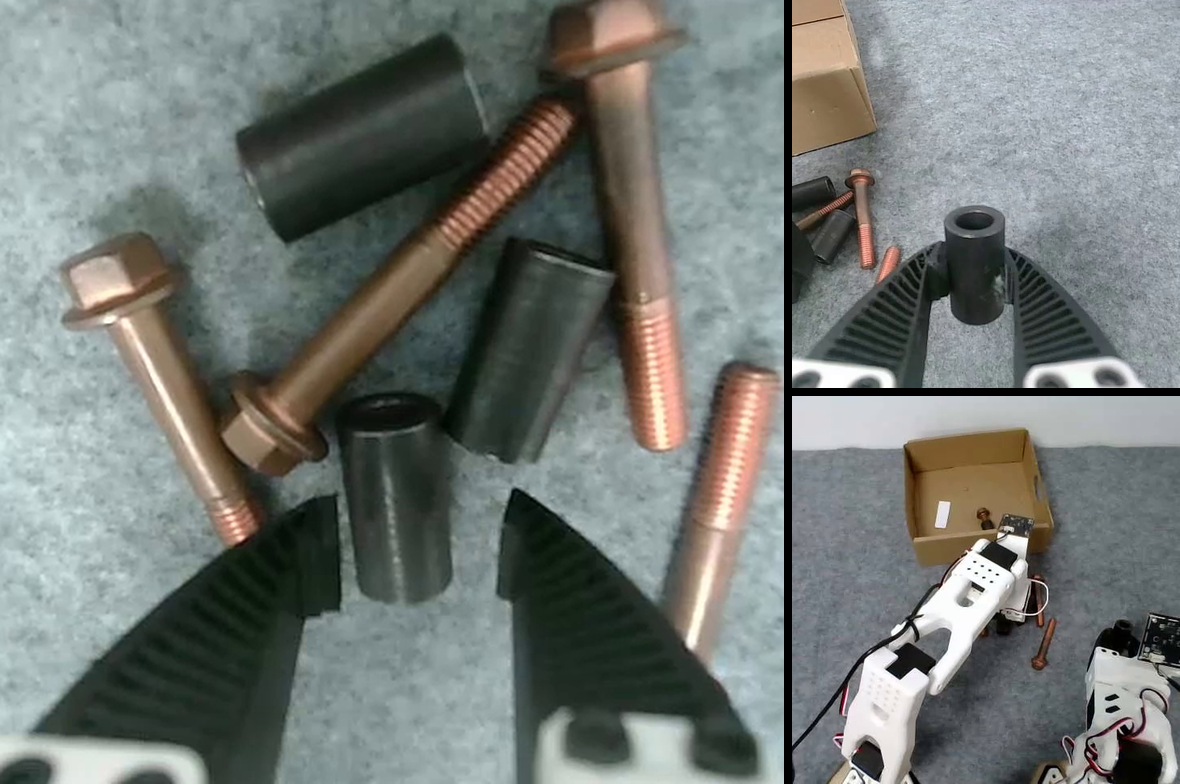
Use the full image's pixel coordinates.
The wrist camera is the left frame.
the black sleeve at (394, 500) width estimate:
1.9 centimeters
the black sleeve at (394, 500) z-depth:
12.4 centimeters
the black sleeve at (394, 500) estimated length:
3.8 centimeters
